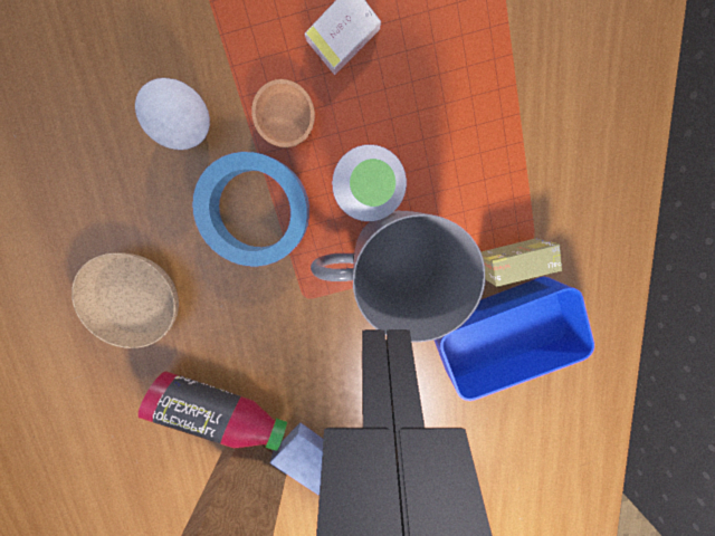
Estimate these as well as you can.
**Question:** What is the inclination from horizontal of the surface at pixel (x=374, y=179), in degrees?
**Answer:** 0

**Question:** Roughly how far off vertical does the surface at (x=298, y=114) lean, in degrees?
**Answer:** 90

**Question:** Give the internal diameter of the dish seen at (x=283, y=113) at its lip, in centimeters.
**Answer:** 4.9

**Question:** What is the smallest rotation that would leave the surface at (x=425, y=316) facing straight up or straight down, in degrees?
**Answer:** 88

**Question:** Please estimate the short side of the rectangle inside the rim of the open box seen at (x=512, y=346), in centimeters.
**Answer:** 7.8

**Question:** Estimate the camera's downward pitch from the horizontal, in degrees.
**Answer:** 76

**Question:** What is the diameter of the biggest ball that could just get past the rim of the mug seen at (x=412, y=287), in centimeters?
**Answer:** 9.4

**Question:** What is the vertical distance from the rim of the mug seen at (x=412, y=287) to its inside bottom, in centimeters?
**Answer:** 10.7

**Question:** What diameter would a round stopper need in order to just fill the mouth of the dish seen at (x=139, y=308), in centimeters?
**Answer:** 9.7

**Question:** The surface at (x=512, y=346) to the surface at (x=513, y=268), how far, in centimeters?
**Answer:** 11.1

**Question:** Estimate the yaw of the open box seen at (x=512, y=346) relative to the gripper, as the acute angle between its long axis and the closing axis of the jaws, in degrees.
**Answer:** 22

